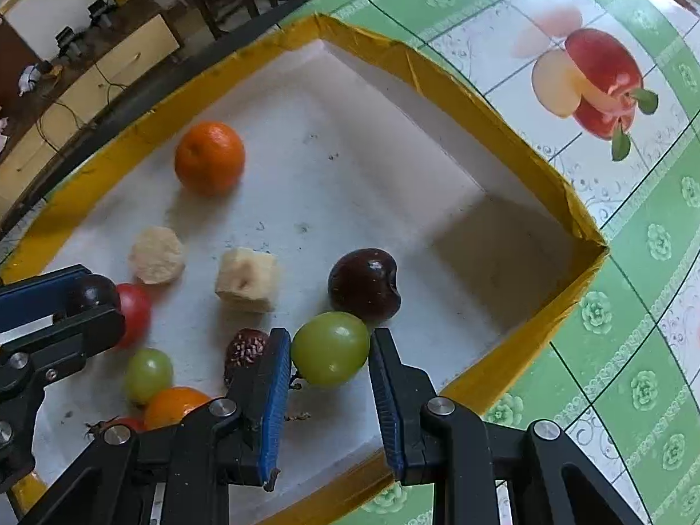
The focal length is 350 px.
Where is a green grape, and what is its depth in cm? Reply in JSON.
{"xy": [331, 346], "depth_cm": 11.2}
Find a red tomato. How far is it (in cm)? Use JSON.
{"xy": [134, 299], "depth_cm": 14.9}
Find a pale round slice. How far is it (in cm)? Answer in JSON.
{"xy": [156, 255], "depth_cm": 16.0}
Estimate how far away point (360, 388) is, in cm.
13.8
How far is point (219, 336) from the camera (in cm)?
15.5
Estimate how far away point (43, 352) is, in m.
0.089
